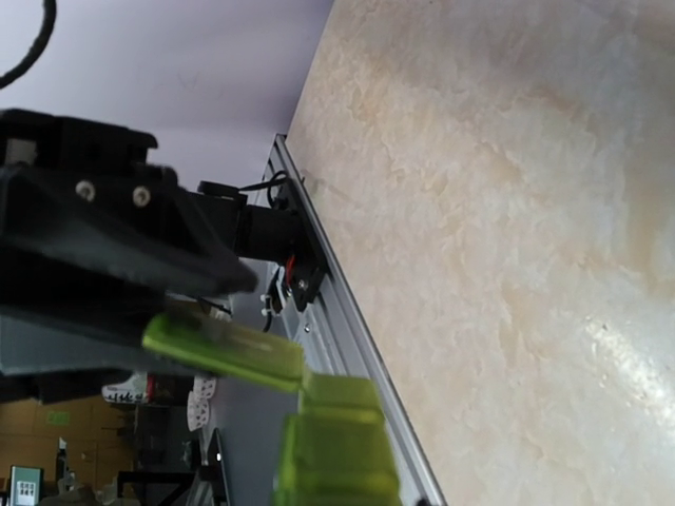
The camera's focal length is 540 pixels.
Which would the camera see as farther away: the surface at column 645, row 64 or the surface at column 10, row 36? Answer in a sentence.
It would be the surface at column 10, row 36.
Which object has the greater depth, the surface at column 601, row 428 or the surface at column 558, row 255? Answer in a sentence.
The surface at column 558, row 255 lies farther out.
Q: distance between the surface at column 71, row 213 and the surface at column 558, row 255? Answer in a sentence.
I'd say 23.5 cm.
